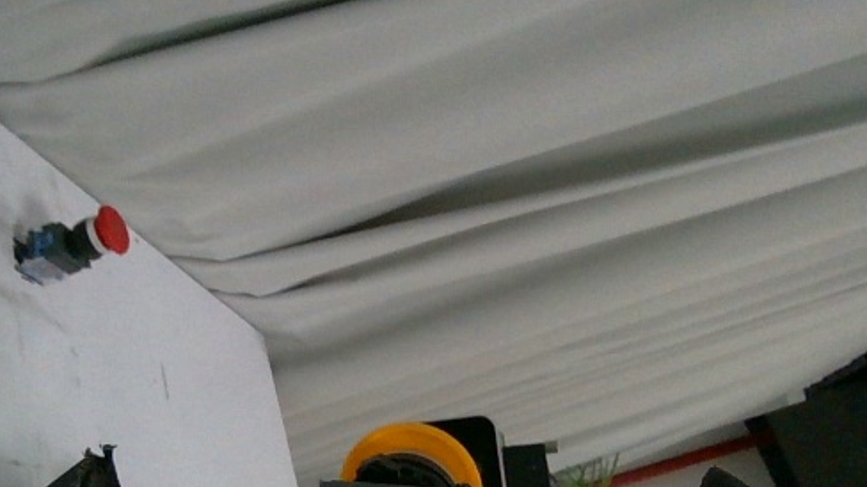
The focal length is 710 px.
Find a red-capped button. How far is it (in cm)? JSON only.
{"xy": [79, 240], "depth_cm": 50.4}
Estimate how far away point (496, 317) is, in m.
1.046
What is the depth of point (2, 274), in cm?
49.0
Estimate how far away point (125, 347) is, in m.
0.624
